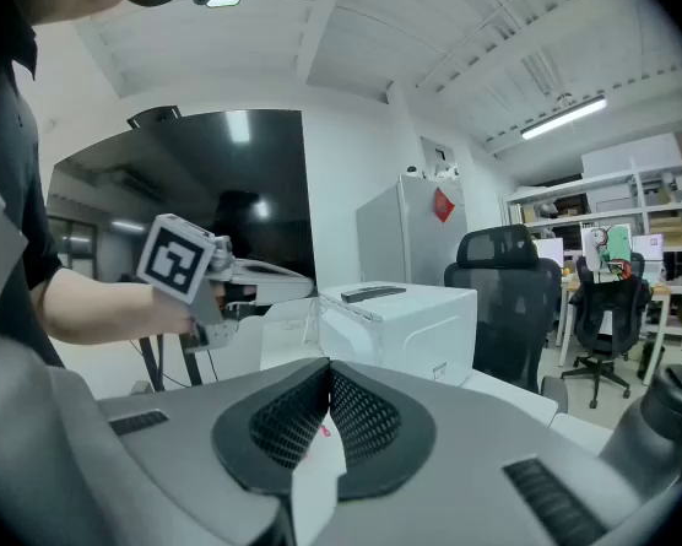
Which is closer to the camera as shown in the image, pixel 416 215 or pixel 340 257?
pixel 416 215

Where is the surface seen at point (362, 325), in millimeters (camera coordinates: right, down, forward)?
(43, 106, 362)

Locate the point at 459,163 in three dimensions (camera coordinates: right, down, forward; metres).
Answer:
(1.210, -1.096, 1.534)

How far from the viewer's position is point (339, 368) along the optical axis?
9.7cm

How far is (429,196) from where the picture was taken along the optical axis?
890mm

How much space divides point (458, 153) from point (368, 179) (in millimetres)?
1113

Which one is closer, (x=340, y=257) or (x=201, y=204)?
(x=201, y=204)

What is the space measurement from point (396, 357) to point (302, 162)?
2.112 feet

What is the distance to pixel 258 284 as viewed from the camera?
186 mm

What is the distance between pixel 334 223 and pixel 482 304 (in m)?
1.017

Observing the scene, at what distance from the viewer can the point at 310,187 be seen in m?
1.227

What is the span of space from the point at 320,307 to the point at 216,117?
801 mm

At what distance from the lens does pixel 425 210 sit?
2.879 ft

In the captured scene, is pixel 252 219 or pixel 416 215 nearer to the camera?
pixel 252 219

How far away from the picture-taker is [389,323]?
297mm

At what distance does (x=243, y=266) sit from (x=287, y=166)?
1.644ft

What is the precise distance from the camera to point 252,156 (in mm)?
522

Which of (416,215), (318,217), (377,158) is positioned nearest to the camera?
(416,215)

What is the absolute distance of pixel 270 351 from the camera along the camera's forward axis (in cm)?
75.2

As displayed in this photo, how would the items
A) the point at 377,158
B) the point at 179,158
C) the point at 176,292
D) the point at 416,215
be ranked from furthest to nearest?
1. the point at 377,158
2. the point at 416,215
3. the point at 179,158
4. the point at 176,292

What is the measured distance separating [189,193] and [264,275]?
0.547m

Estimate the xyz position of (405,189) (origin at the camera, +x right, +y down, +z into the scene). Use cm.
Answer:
(31.8, -40.7, 83.5)

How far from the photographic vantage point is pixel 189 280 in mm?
142
